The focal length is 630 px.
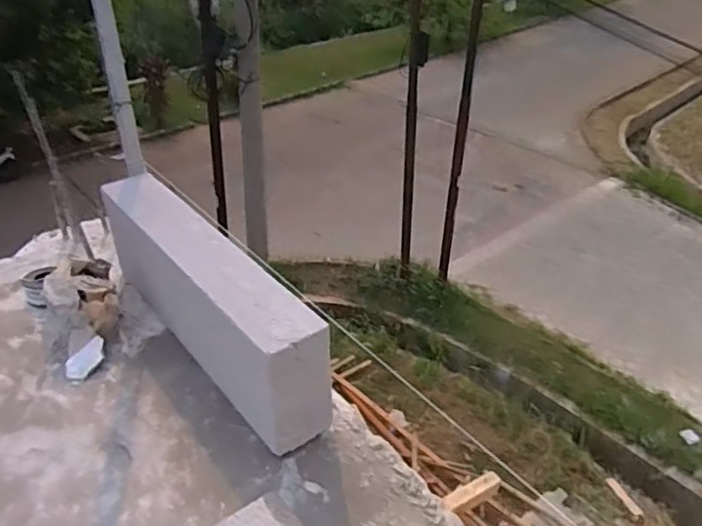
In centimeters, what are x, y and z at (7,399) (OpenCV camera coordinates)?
(-54.7, 21.8, 98.2)

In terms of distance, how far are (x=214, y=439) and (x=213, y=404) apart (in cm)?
7.4

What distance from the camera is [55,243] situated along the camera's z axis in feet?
4.387

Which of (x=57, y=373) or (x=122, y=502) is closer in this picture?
(x=122, y=502)

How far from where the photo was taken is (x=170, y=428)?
93.8 cm

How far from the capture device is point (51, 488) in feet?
2.768

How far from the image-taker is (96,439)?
915 millimetres

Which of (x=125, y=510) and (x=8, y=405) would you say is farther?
(x=8, y=405)

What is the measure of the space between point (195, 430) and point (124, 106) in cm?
60.2

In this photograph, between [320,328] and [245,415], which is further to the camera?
[245,415]

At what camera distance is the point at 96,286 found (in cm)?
104.4

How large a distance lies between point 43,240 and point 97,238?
10.8cm

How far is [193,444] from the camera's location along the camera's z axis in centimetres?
91.5

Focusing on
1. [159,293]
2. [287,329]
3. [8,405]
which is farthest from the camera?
[159,293]

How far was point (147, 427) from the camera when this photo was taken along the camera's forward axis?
3.073ft

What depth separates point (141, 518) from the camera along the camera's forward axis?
0.814m

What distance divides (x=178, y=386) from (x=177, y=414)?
65 millimetres

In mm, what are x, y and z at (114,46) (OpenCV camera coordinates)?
(-412, -377, 1080)

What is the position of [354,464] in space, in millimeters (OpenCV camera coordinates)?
(4, 284, 885)

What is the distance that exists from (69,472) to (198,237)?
38.4 centimetres

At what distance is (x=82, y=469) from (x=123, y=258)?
19.22 inches

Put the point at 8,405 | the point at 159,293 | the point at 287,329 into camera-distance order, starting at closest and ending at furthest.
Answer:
the point at 287,329 → the point at 8,405 → the point at 159,293

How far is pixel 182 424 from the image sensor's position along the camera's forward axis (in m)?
0.946
